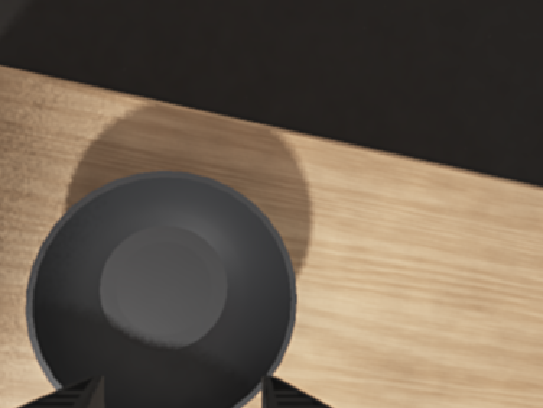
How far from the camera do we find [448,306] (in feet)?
1.07

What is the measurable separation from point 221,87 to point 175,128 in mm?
731

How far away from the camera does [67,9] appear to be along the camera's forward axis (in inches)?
36.38

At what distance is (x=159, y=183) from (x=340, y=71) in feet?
2.76

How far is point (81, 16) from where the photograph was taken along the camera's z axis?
3.052 feet

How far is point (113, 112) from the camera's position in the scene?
0.907ft

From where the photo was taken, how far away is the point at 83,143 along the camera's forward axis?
10.80 inches

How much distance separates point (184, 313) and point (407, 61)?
2.955ft

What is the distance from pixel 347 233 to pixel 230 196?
0.275 ft

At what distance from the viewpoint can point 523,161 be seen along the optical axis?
1138mm

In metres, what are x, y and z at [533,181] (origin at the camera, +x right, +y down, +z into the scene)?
(0.531, -0.046, 1.147)

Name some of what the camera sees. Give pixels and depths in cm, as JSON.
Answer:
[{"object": "bowl", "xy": [163, 300], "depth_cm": 28.6}]

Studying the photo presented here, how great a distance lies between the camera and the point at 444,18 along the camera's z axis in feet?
3.53

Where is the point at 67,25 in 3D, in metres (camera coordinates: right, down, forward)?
(-0.355, -0.310, 0.926)

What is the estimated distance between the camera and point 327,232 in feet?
1.01
